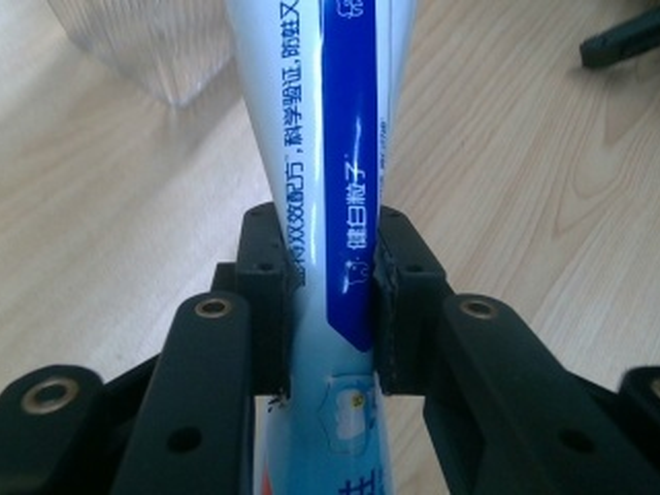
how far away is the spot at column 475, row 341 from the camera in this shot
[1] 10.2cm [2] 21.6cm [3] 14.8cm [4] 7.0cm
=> [4]
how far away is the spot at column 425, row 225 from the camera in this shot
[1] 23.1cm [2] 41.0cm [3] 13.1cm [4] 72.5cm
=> [1]
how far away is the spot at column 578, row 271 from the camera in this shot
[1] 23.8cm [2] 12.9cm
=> [1]
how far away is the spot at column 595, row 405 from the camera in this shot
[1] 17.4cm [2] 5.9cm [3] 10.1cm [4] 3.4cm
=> [2]
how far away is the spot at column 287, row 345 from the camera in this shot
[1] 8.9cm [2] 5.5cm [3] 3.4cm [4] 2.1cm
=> [1]
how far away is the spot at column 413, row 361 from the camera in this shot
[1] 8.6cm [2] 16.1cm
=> [1]
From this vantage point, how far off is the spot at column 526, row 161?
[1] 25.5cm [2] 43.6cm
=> [1]
